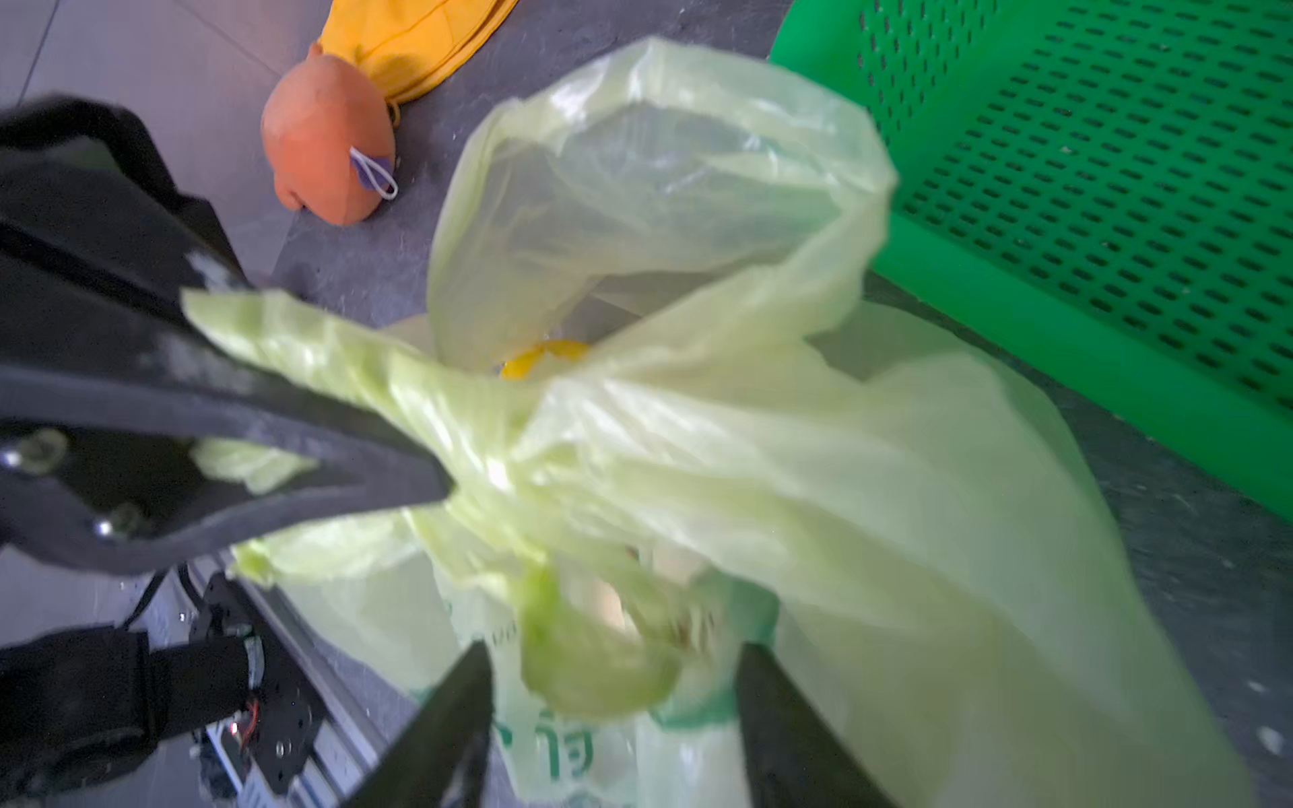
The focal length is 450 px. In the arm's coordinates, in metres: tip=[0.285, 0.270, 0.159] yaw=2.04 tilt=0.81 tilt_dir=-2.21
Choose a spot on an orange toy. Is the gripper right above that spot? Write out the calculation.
Orange toy: pixel (325, 122)
Spot straight below the gripper: (753, 585)
Offset right in the image ≈ -0.282 m
Offset up in the image ≈ 0.299 m
Image right, in the arm's axes = (cos(yaw), sin(yaw)) = (cos(2.04), sin(2.04)) = (-0.452, 0.892)
Image up, in the arm's axes = (-sin(yaw), cos(yaw)) = (-0.892, -0.452)
Move = offset right × image right + offset up × image up = -0.282 × (-0.452, 0.892) + 0.299 × (-0.892, -0.452) = (-0.139, -0.387) m
Goal = tip + move = (0.285, 0.270) + (-0.139, -0.387) = (0.146, -0.117) m
Distance to move = √((-0.139)² + (-0.387)²) = 0.411 m
Lined up (within 0.02 m)? 0.411 ≥ 0.02, so no
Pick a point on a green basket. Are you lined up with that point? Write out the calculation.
Green basket: pixel (1088, 130)
Spot straight below the gripper: (753, 585)
Offset right in the image ≈ 0.152 m
Offset up in the image ≈ 0.180 m
Image right, in the arm's axes = (cos(yaw), sin(yaw)) = (cos(2.04), sin(2.04)) = (-0.452, 0.892)
Image up, in the arm's axes = (-sin(yaw), cos(yaw)) = (-0.892, -0.452)
Move = offset right × image right + offset up × image up = 0.152 × (-0.452, 0.892) + 0.180 × (-0.892, -0.452) = (-0.229, 0.054) m
Goal = tip + move = (0.285, 0.270) + (-0.229, 0.054) = (0.056, 0.324) m
Distance to move = √((-0.229)² + 0.054²) = 0.235 m
Lined up (within 0.02 m)? 0.235 ≥ 0.02, so no
